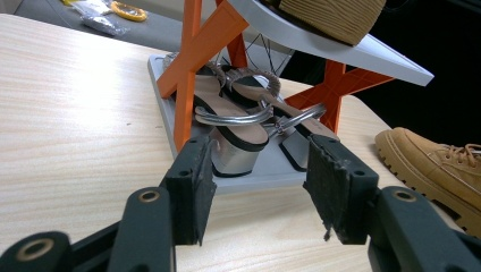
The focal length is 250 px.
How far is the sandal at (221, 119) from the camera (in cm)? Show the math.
Physical span ≈ 6.3 cm
Endpoints: (195, 119), (267, 119)
Apparent span = 267 − 195 = 72 px
Distance = focal length × physical span ÷ apparent span = 250 × 6.3 ÷ 72 = 21.9 cm
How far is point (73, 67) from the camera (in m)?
0.301
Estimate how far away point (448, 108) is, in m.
1.046
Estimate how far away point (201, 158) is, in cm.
8.7
